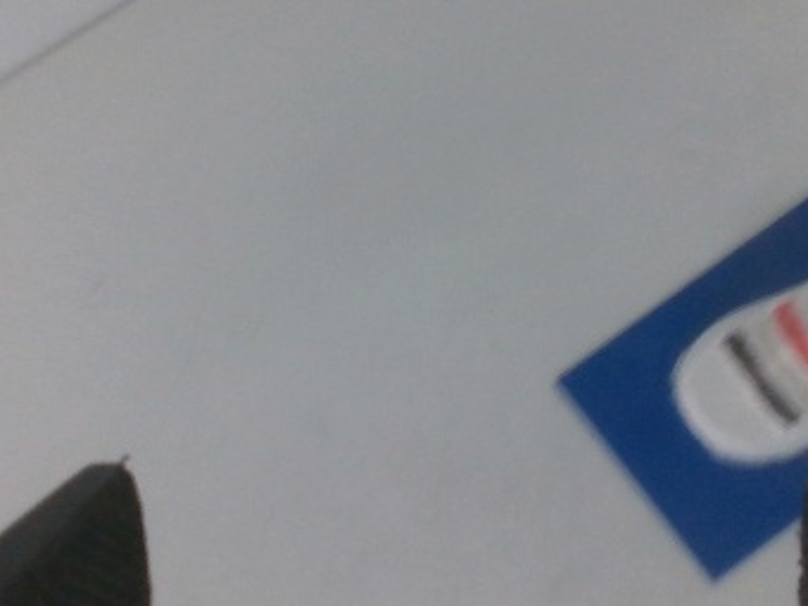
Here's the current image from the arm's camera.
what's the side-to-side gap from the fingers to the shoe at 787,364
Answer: About 5.2 inches to the right.
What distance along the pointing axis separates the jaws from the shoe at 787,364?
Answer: Approx. 10.7 inches.
